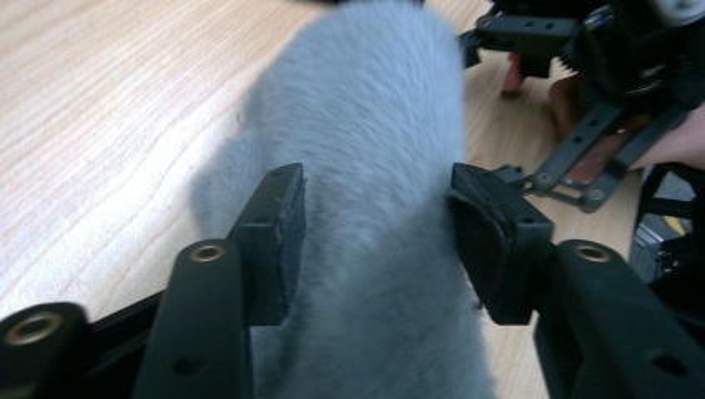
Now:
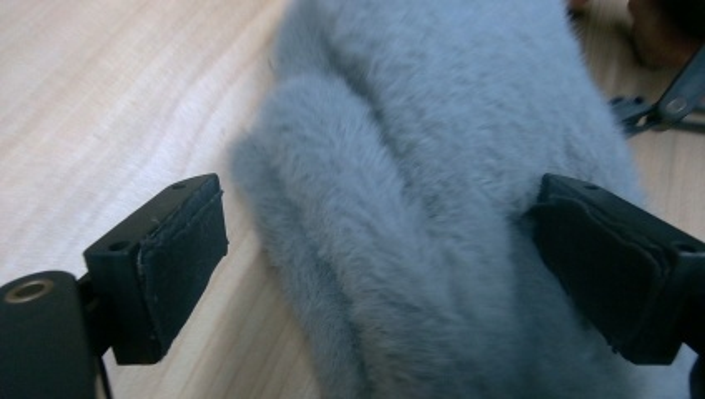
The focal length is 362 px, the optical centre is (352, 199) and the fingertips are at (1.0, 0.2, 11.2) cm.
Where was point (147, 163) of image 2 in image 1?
[123, 186]
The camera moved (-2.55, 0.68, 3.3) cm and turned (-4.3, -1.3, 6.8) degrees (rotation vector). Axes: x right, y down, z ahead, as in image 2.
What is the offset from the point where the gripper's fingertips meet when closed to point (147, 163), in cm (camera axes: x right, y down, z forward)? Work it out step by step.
Match in image 1: (123, 186)
Lens distortion: small
Corrected for the turn = (123, 186) rotated by (4.3, 1.3, -6.8) degrees = (132, 186)
Disparity in y = 186 - 163 = 23 px
Pixels from centre = 186 - 199 = -13 px
Depth = (focal length × move down - pixels from centre × move ahead) / disparity = (362 × 0.68 - (-13) × 3.3) / 23 = (246.16 - (-42.9)) / 23 = 289.06 / 23 = 12.6 cm
Right of the camera = (x - centre x) × depth / focal length = (147 - 352) × 12.6 / 362 = -7.1 cm
Down from the camera = (y - centre y) × depth / focal length = (163 - 199) × 12.6 / 362 = -1.3 cm
Offset = (right, down, depth) - fingertips = (-7.1, -1.3, 12.6) - (1.0, 0.2, 11.2) = (-8.1, -1.5, 1.4) cm
Between the fingers? no
